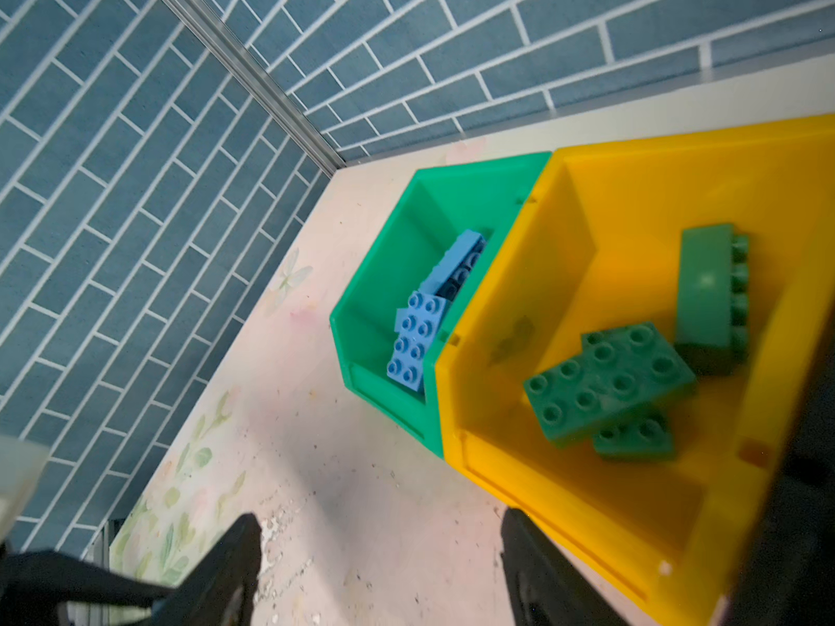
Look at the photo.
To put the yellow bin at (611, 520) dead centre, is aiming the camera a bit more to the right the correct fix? yes
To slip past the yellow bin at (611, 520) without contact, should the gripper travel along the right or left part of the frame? left
